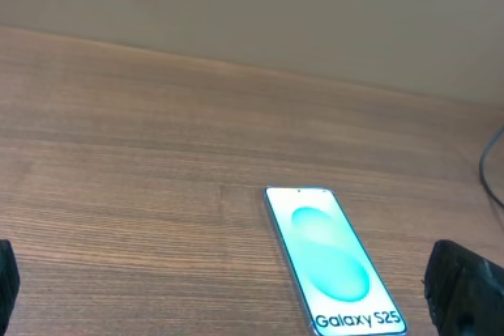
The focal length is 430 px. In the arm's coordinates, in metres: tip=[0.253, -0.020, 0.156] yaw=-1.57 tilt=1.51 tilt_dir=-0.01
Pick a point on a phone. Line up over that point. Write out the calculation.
Phone: pixel (349, 306)
Spot straight below the gripper: below the picture
Gap right in the picture: about 0.124 m
Gap up in the picture: about 0.121 m
Picture right, in the arm's axes = (cos(yaw), sin(yaw)) = (cos(-1.57), sin(-1.57)) = (0.001, -1.000)
Picture up, in the arm's axes = (-sin(yaw), cos(yaw)) = (1.000, 0.001)
Move = gap right * picture right + gap up * picture up = 0.124 * (0.001, -1.000) + 0.121 * (1.000, 0.001) = (0.121, -0.124) m
New position = tip + move = (0.253, -0.020) + (0.121, -0.124) = (0.374, -0.144) m
Length of the move = sqrt(0.121^2 + (-0.124)^2) = 0.173 m
Lined up already (within 0.02 m)? 0.173 >= 0.02, so no
